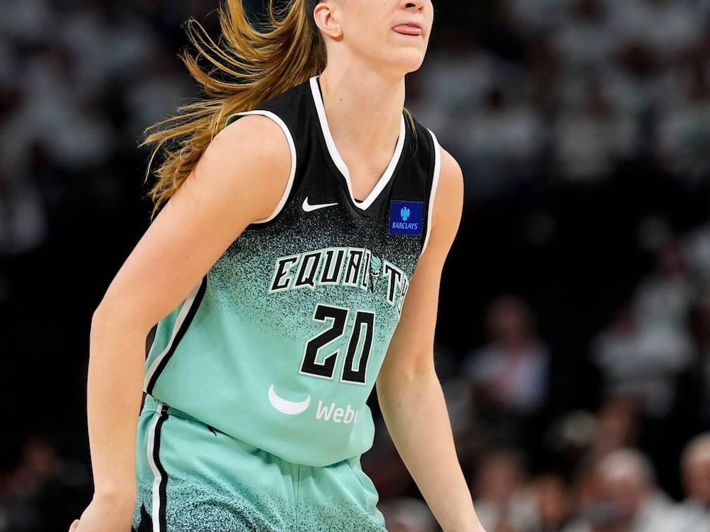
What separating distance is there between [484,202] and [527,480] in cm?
524

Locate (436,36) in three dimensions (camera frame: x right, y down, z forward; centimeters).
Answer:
(81, -230, 2976)

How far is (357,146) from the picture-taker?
7.66m

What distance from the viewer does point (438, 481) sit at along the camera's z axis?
8.06 metres

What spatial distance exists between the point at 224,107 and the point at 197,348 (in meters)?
0.87

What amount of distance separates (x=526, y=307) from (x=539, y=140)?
3.41 meters

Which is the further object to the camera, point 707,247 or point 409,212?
point 707,247

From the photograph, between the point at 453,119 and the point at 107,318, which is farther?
the point at 453,119

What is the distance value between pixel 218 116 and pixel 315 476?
1.02 metres

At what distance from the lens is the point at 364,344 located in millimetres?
7571

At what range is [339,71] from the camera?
7.67 m

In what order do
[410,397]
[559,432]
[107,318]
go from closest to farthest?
[107,318], [410,397], [559,432]

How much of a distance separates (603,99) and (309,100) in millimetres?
19040

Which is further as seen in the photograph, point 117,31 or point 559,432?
point 117,31

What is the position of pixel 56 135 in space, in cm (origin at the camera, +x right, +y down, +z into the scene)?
(-279, -122, 2772)

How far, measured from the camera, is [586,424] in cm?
2110

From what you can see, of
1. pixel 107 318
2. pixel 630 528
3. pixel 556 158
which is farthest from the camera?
pixel 556 158

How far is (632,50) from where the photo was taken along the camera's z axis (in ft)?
89.5

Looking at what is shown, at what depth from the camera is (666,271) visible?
77.3ft

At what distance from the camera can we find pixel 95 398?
273 inches

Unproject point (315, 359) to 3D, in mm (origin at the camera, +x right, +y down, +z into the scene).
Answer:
(-97, 234, 7392)

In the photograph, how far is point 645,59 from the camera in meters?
27.2

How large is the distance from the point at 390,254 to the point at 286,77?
2.63ft
